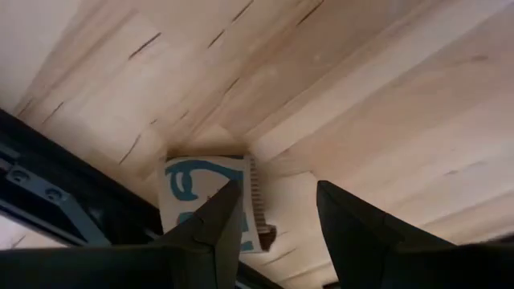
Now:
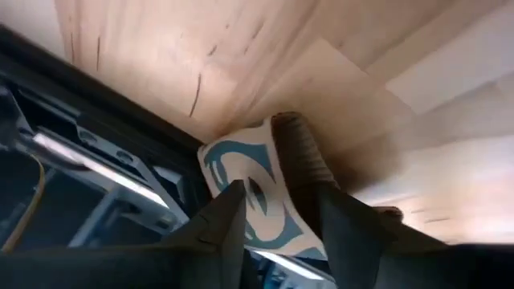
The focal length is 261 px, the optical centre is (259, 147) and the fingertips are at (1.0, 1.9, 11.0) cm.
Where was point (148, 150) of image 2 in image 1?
[78, 189]
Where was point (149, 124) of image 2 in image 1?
[81, 169]
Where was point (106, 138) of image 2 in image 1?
[41, 176]
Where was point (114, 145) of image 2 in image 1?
[47, 182]
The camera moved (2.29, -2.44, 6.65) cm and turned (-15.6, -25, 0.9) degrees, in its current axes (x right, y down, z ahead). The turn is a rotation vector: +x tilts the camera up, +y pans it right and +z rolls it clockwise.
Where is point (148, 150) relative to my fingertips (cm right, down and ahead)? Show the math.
Same point in image 1: (78, 189)
Lens distortion: small
With the camera's turn undone = (78, 189) rotated by (15.6, 25, -0.9) degrees = (215, 117)
Shift in x = 215 − 148 = 67 px
Pixels from centre = 215 − 259 = -44 px
Depth = (focal length × move right − pixels from centre × move ahead) / shift = (261 × 2.29 − (-44) × 6.65) / 67 = (597.69 − (-292.6)) / 67 = 890.29 / 67 = 13.3 cm
Right of the camera = (x − centre x) × depth / focal length = (148 − 259) × 13.3 / 261 = -5.7 cm
Down from the camera = (y − centre y) × depth / focal length = (150 − 147) × 13.3 / 261 = 0.2 cm
Offset = (right, down, depth) − fingertips = (-5.7, 0.2, 13.3) − (1.0, 1.9, 11.0) = (-6.7, -1.7, 2.3) cm
Is that point where the fingertips would close? no
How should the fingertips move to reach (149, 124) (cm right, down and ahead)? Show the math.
Same point in image 1: (81, 169)
Lens distortion: small
With the camera's turn undone = (81, 169) rotated by (15.6, 25, -0.9) degrees = (215, 100)
Shift in x = 215 − 149 = 66 px
Pixels from centre = 215 − 259 = -44 px
Depth = (focal length × move right − pixels from centre × move ahead) / shift = (261 × 2.29 − (-44) × 6.65) / 66 = (597.69 − (-292.6)) / 66 = 890.29 / 66 = 13.5 cm
Right of the camera = (x − centre x) × depth / focal length = (149 − 259) × 13.5 / 261 = -5.7 cm
Down from the camera = (y − centre y) × depth / focal length = (124 − 147) × 13.5 / 261 = -1.2 cm
Offset = (right, down, depth) − fingertips = (-5.7, -1.2, 13.5) − (1.0, 1.9, 11.0) = (-6.7, -3.1, 2.5) cm
Is that point where the fingertips would close? no
